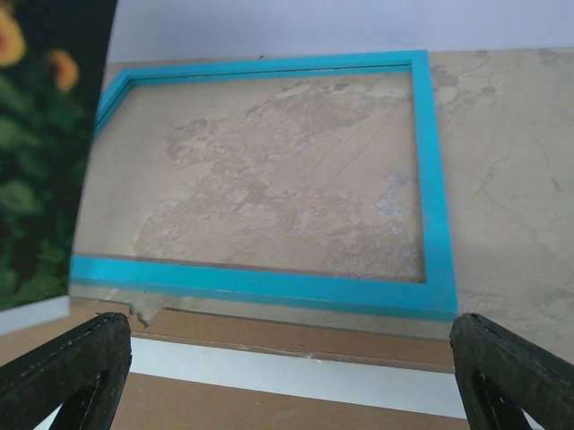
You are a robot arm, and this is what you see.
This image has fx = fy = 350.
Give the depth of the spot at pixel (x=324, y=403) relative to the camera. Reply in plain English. In camera coordinates, the spot at pixel (x=324, y=403) has a depth of 22.9 centimeters.
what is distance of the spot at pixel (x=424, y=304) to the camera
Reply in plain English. The range from the camera to the spot at pixel (x=424, y=304) is 24.3 centimeters.
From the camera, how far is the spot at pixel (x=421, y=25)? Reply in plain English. Looking through the camera, the spot at pixel (x=421, y=25) is about 43.7 centimeters away.
